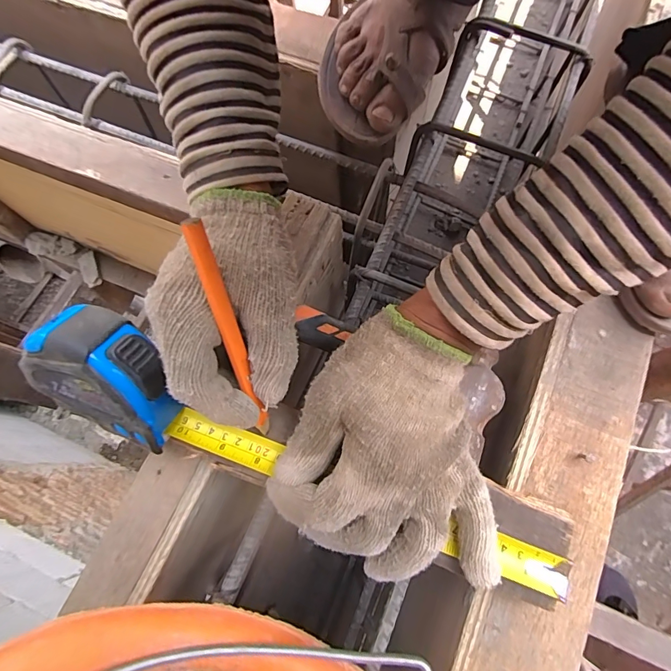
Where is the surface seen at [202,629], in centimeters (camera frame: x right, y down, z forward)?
(-4.7, 10.4, 14.5)

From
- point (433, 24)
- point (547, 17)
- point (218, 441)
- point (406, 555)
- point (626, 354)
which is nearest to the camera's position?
point (406, 555)

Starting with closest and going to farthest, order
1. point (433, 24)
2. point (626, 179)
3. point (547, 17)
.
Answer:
point (626, 179)
point (433, 24)
point (547, 17)

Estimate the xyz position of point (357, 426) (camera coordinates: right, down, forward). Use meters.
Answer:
(0.012, 0.049, 0.223)

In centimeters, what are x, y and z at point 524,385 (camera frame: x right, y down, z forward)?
(15.4, 4.1, 33.6)

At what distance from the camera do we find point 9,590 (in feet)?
4.282

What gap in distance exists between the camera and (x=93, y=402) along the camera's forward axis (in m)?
0.251

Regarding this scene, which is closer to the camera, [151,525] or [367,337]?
[367,337]

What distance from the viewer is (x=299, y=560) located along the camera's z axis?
0.615 metres

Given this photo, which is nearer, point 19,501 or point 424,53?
point 424,53

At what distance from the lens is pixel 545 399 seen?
304 mm

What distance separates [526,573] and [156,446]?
0.240 m

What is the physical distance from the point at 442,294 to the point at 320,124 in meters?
0.347

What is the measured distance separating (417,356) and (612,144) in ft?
0.423

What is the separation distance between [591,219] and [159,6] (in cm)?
25.0

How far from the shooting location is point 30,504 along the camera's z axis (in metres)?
2.005

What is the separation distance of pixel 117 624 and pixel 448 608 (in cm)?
24.6

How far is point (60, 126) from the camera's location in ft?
1.282

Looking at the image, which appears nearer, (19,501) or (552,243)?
(552,243)

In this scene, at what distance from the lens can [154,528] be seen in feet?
0.935

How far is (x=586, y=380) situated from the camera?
1.009ft

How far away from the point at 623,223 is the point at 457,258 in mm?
72

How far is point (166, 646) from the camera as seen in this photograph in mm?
142
